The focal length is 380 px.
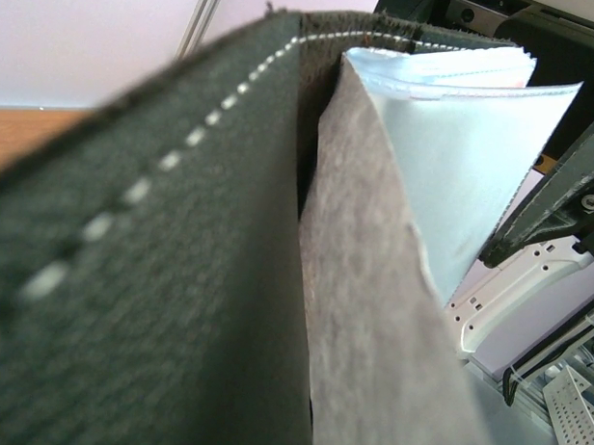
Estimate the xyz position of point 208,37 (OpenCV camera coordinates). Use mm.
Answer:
(-202, -426, 861)

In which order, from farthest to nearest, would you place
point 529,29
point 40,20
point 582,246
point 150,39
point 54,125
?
point 150,39 > point 54,125 > point 40,20 > point 582,246 > point 529,29

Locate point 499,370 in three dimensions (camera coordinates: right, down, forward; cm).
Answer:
(43.1, 31.4, 79.2)

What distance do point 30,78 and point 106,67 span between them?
0.479 feet

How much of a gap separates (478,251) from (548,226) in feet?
0.14

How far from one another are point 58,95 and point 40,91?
0.03 m

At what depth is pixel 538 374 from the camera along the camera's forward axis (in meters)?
0.75

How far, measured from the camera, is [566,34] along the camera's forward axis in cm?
12.8

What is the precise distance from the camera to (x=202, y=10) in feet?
2.73

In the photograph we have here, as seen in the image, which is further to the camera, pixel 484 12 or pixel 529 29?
pixel 484 12

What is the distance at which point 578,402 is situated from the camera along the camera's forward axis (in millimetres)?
748

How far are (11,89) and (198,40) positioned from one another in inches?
15.61

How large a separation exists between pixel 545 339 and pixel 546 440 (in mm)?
188

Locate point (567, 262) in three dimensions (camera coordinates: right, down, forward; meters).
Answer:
(0.299, 0.044, 0.412)

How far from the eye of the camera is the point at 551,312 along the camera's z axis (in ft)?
2.40

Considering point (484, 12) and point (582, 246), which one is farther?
point (582, 246)

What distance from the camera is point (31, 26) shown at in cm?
58.9

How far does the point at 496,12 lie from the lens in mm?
152

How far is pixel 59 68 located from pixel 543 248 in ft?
2.65

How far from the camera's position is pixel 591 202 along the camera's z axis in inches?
5.67

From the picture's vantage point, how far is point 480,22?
0.16m

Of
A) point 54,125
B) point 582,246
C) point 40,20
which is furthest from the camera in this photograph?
point 54,125
